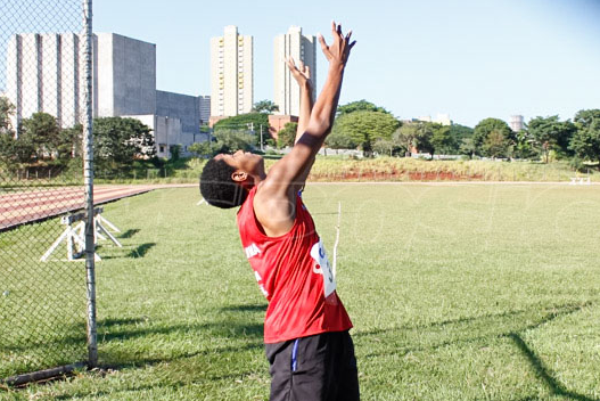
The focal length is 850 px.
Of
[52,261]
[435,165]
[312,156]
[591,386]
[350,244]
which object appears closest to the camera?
[312,156]

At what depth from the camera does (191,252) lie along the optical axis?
16031 millimetres

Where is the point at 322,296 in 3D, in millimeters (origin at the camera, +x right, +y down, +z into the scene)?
(92, 384, 3378)

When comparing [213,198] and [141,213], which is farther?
[141,213]

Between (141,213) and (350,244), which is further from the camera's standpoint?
(141,213)

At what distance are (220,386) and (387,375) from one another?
4.48ft

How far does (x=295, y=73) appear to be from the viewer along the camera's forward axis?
137 inches

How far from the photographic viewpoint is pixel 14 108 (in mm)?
5869

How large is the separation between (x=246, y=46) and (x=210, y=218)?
21.9m

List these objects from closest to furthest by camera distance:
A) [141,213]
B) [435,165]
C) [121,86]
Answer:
[121,86]
[435,165]
[141,213]

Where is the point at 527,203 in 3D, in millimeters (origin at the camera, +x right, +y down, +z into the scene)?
(8678, 108, 32024)

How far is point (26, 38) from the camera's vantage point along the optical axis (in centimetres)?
602

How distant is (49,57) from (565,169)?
3.90m

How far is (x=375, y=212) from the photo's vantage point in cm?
2718

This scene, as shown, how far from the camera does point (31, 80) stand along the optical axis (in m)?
6.13

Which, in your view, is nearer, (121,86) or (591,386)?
(591,386)

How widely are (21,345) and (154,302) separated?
2.64 m

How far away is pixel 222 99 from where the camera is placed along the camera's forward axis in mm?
3198

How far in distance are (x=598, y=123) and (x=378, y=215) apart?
77.2 ft

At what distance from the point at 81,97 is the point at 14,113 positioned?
0.62 metres

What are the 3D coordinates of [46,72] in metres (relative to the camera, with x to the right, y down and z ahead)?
(-1.88, -0.95, 6.38)

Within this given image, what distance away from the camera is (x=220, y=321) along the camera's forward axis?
9.02m

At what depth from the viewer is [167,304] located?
33.3 ft
